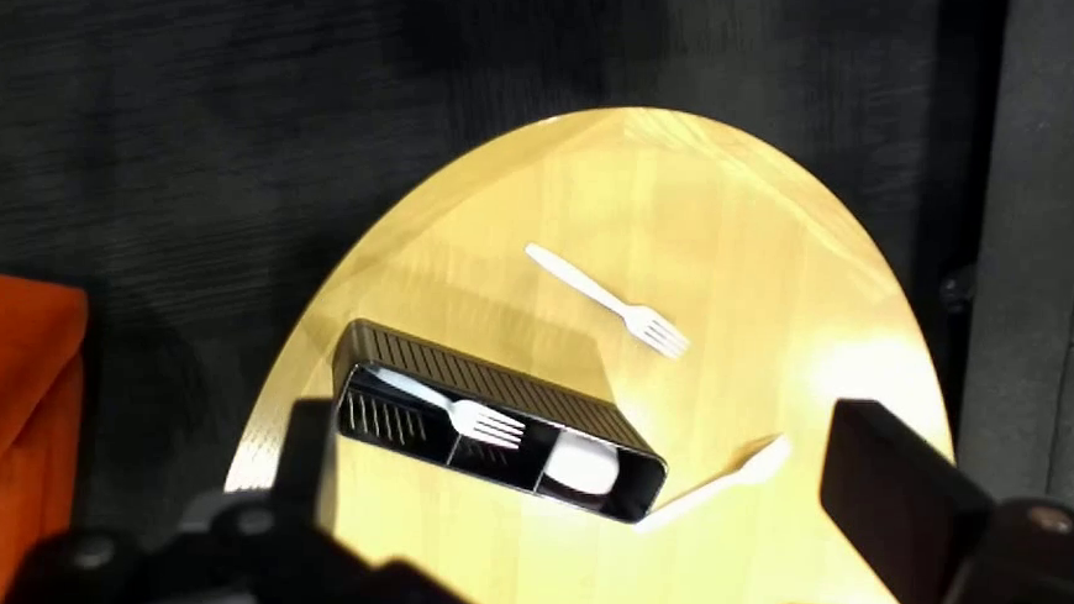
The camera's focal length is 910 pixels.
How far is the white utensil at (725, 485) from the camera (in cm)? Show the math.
Real size ≈ 14.6 cm
Edge pixels: (649, 531), (790, 446)
Size in the image = sqrt((790 - 649)^2 + (531 - 446)^2) = 165 px
Depth = focal length * real size / size in the image = 910 * 14.6 / 165 = 80.5 cm
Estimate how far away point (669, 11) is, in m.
1.217
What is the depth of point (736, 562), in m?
0.855
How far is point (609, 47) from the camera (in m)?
1.226
